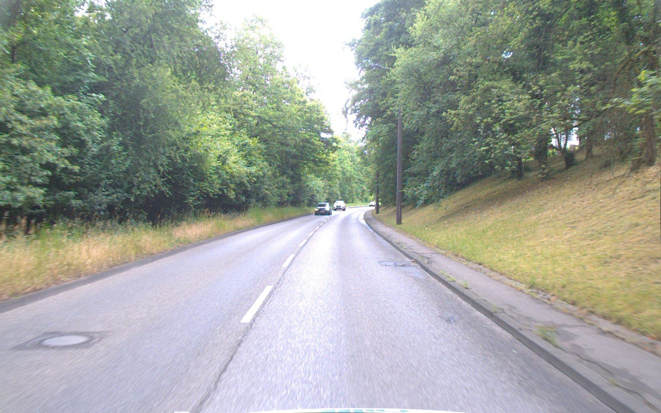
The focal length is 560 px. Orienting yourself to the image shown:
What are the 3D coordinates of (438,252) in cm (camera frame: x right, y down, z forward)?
(302, 137, 1632)

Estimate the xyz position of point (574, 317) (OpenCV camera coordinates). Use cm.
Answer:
(302, 139, 704)

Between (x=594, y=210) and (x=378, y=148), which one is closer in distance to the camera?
(x=594, y=210)

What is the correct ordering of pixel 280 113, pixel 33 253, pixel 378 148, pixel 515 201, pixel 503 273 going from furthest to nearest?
pixel 378 148 > pixel 280 113 > pixel 515 201 > pixel 503 273 > pixel 33 253

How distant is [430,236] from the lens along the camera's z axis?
21.2 metres

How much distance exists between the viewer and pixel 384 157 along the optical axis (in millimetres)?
47410

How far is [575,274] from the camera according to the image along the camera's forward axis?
359 inches

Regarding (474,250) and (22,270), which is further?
(474,250)

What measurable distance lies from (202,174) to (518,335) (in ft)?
59.2

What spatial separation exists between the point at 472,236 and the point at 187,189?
11.1 m

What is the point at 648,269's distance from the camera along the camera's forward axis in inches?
325

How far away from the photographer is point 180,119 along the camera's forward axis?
16.0 m

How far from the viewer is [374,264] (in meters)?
13.9

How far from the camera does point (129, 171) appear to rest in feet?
59.6

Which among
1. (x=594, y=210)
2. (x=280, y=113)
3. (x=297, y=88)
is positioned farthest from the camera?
(x=297, y=88)

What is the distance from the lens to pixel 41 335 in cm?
636

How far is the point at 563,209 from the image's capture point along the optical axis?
625 inches

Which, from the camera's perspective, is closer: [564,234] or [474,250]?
[564,234]

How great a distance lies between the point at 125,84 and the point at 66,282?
723 cm

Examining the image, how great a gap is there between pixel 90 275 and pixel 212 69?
910 centimetres

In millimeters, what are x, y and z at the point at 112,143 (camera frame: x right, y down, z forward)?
(-5908, -1513, 14680)

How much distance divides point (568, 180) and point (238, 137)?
67.3 ft

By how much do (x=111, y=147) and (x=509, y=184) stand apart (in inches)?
807
